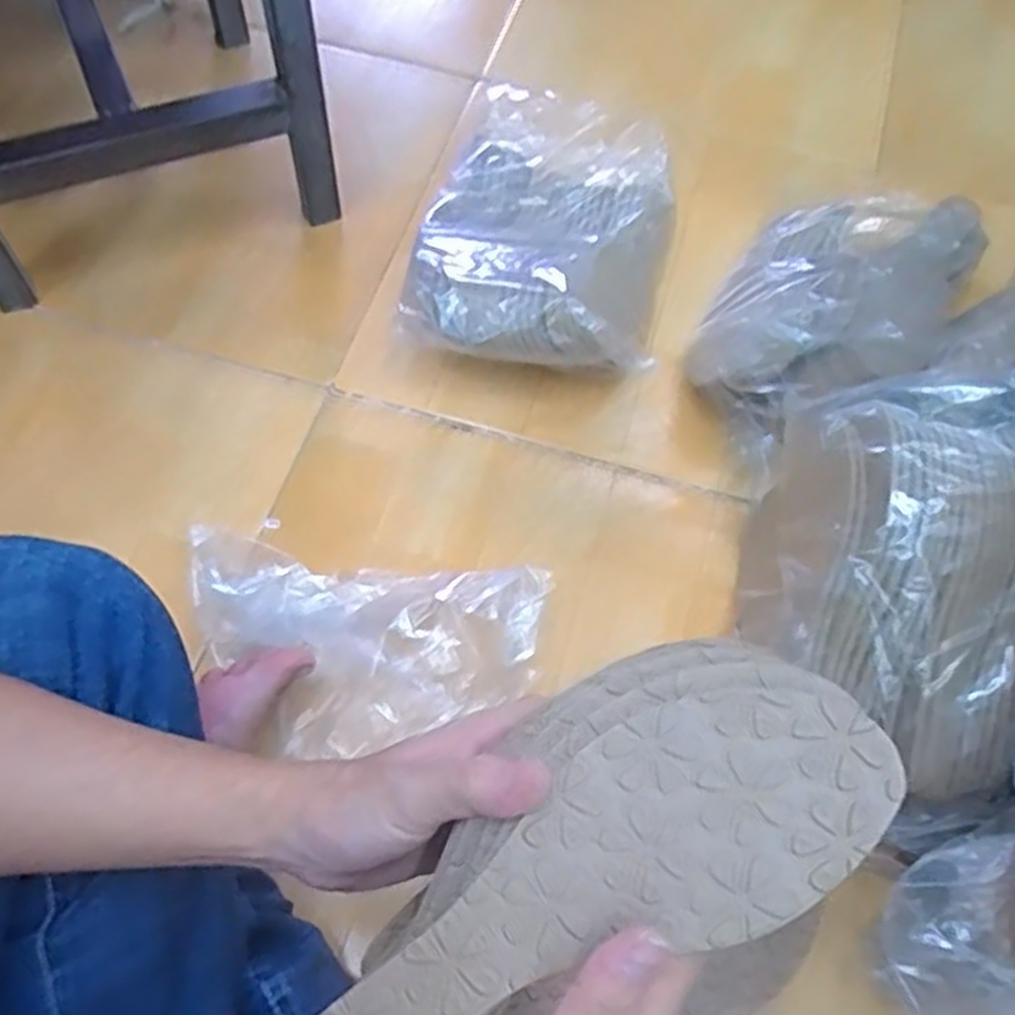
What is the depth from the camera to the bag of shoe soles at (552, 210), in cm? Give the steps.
Edge pixels: (575, 103), (513, 364)
True size parallel to the image plane ≈ 22.4 cm
Apparent size = √((575 − 513)² + (364 − 103)²) = 268 px
Focal length ≈ 870 px
Depth = focal length × true size ÷ apparent size = 870 × 22.4 ÷ 268 = 72.7 cm
